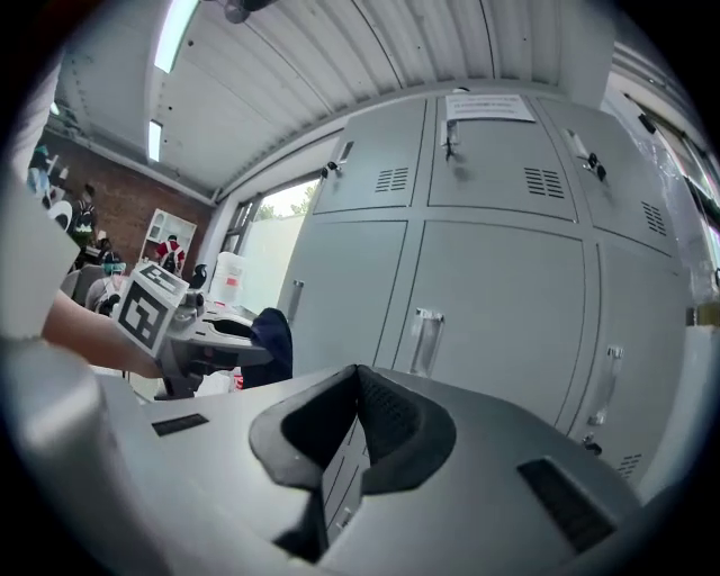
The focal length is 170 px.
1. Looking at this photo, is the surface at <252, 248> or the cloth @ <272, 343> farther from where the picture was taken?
surface at <252, 248>
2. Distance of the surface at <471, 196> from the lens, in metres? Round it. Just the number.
0.24
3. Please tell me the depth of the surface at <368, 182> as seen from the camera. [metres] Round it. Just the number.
0.36
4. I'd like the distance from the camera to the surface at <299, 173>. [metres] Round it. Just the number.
1.94
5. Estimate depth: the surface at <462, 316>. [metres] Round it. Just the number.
0.21
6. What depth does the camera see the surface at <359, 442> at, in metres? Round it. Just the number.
0.23
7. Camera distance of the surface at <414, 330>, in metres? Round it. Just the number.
0.24
